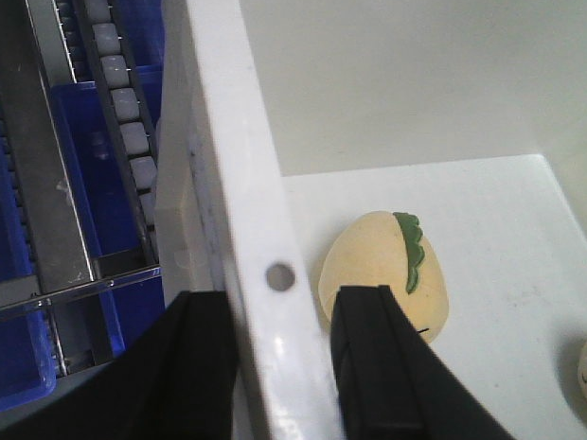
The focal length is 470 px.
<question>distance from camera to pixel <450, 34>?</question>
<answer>26.1 cm.</answer>
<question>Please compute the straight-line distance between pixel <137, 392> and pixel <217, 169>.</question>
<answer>4.6 cm.</answer>
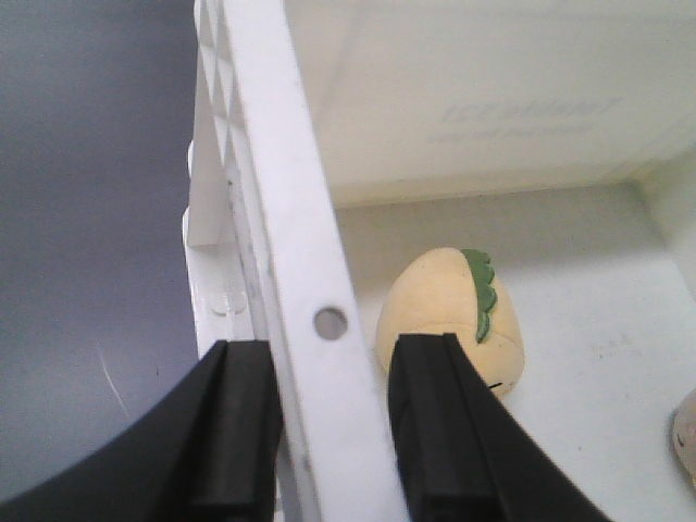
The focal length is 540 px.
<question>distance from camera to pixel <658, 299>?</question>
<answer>40.2 cm.</answer>
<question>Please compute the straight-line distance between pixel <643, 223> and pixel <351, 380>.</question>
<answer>42.3 cm.</answer>
